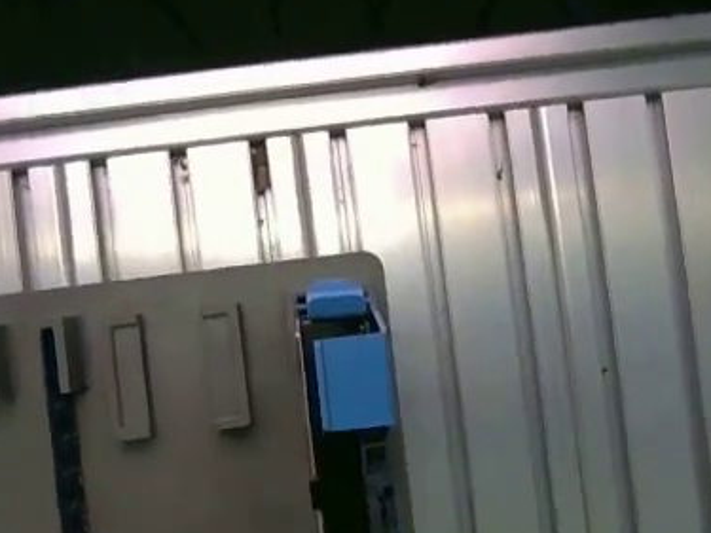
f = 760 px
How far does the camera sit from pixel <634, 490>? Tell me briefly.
0.37 meters.
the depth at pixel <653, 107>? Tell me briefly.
0.39 meters, roughly.
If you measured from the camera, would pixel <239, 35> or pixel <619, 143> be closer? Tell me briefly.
Should be pixel <619, 143>.
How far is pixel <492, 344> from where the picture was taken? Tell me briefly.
That's 0.37 meters.
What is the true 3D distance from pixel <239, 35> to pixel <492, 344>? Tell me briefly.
It comes to 0.97 meters.
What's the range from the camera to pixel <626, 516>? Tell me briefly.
About 0.37 meters.
